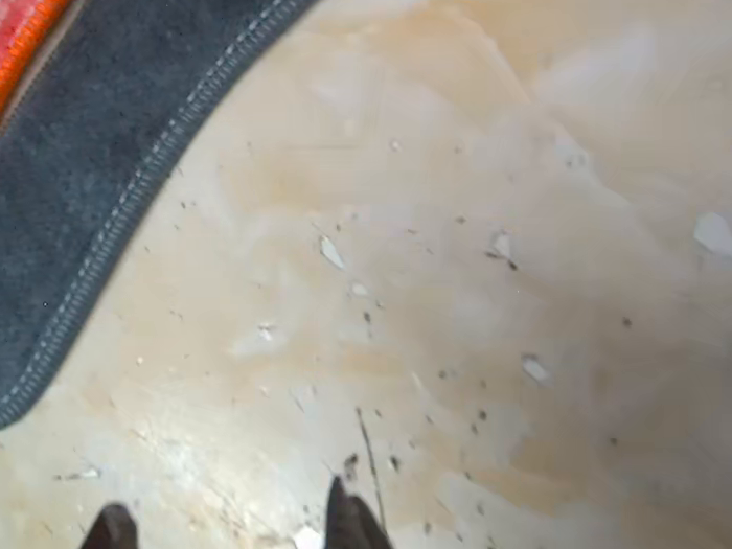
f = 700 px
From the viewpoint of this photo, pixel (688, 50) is 153 mm away.
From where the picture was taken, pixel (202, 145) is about 190 mm away.
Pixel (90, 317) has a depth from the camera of 198 mm.
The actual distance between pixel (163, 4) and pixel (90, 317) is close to 87 mm.
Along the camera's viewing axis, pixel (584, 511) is 155 mm out.
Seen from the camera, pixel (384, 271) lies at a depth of 170 mm.
